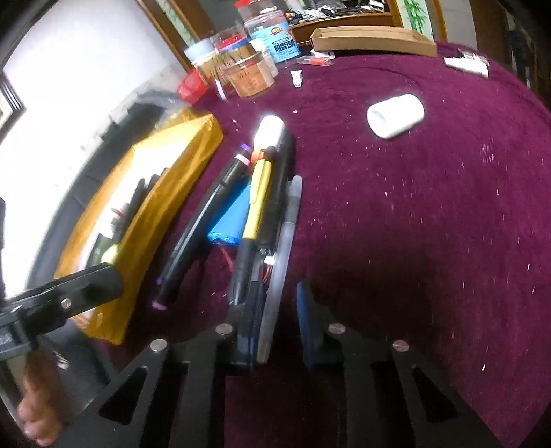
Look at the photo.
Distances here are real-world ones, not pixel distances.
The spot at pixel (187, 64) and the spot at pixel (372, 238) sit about 72.5 inches from each other.
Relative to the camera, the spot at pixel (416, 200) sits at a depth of 5.1 inches.
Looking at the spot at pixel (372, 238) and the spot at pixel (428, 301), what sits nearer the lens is the spot at pixel (428, 301).
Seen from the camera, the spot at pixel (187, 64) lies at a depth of 48.5 inches.
